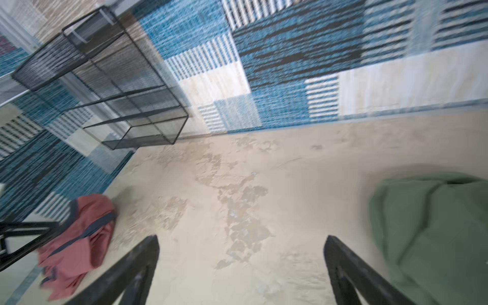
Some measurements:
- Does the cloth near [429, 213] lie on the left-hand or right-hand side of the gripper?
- Right
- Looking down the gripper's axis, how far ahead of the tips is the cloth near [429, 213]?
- Approx. 7.7 cm
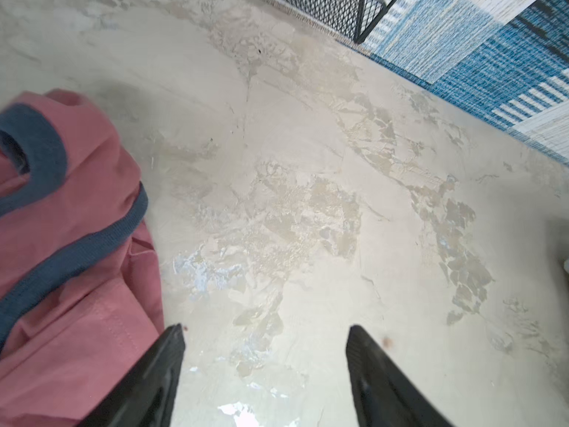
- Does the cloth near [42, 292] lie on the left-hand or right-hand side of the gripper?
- Left
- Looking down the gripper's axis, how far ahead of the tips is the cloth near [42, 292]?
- Approx. 5.4 cm
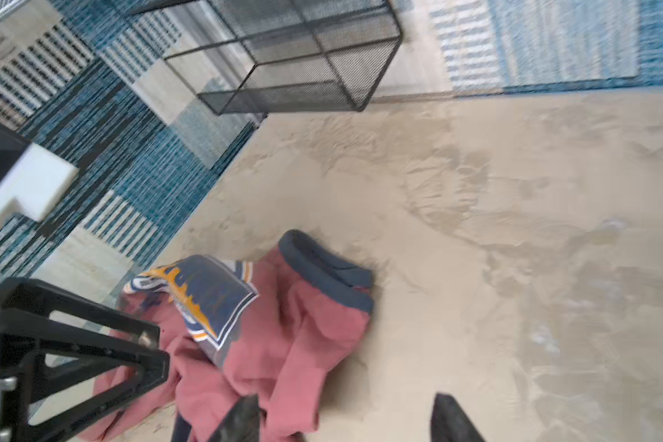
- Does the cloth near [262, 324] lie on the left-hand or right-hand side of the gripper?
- Left
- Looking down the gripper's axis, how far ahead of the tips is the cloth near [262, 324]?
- Approx. 19.7 cm
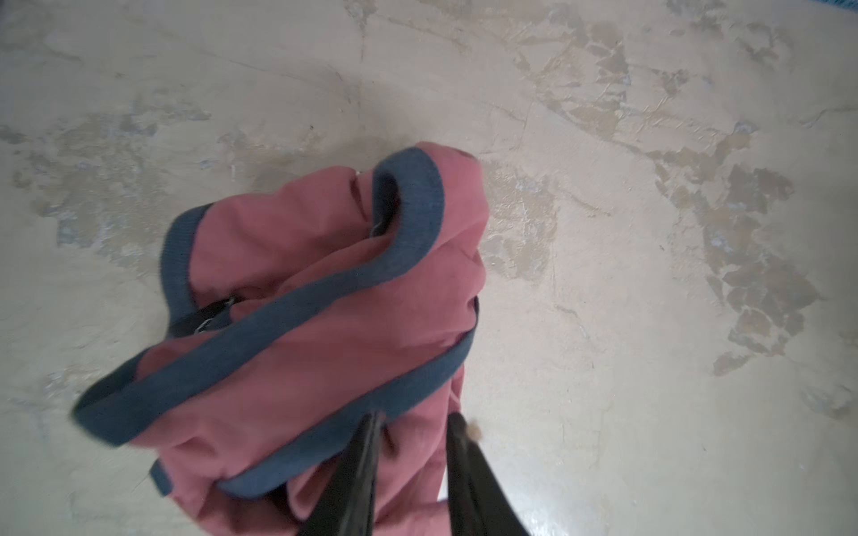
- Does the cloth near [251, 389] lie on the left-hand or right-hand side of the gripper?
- Left
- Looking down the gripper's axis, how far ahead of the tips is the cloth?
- Approx. 1.9 cm
